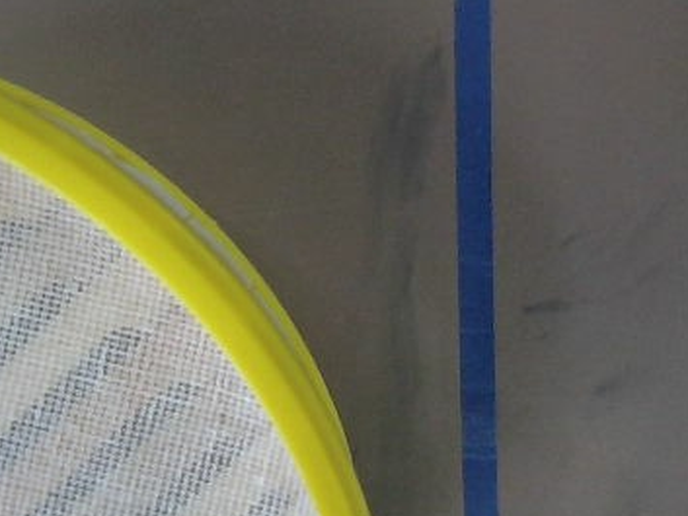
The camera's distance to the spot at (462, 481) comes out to 26.0 centimeters.
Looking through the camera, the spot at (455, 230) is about 25.6 centimeters away.
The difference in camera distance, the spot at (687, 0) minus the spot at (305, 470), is 12.5 centimeters.
